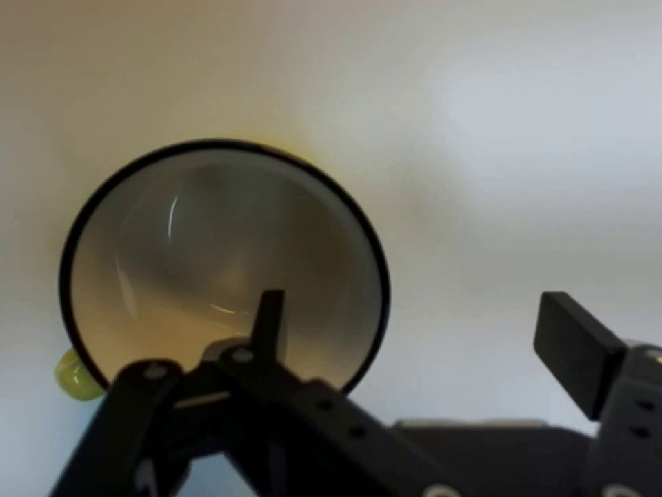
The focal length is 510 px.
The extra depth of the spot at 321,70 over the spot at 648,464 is 5.4 in.
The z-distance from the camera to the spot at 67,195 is 8.8 in.
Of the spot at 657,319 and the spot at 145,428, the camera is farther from the spot at 657,319.
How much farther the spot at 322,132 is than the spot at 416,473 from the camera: 5.8 in.
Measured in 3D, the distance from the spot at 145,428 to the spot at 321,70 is 6.6 in.
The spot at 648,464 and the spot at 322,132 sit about 6.9 in from each other.
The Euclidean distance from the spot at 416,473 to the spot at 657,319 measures 9.5 in.
